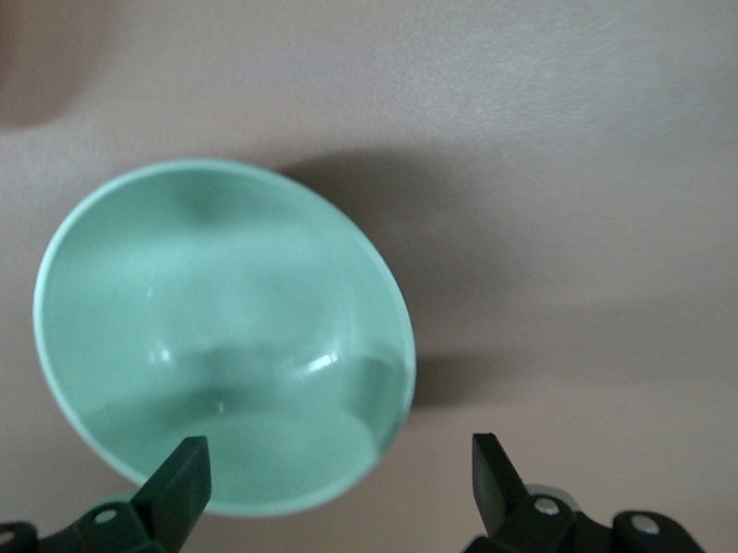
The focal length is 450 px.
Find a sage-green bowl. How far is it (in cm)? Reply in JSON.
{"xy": [208, 334], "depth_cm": 20.5}
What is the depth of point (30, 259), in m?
0.208
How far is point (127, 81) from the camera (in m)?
0.179
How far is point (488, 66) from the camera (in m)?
0.167
